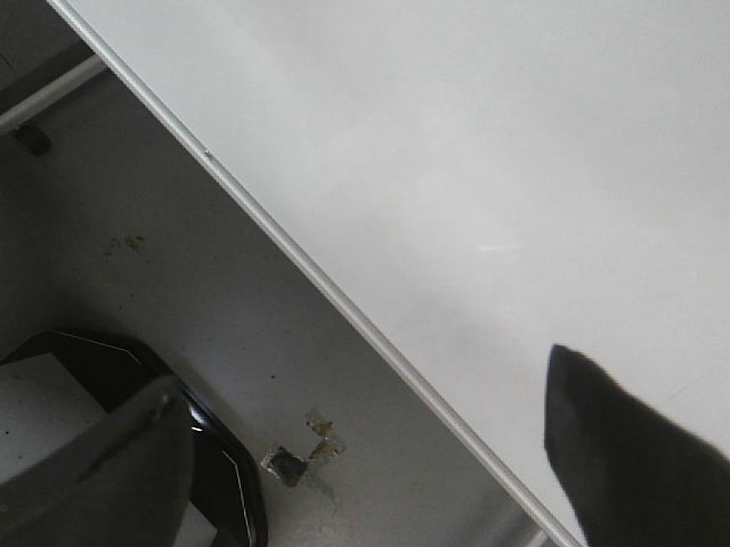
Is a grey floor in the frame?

Yes

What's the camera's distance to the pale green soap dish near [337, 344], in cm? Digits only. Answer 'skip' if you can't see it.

skip

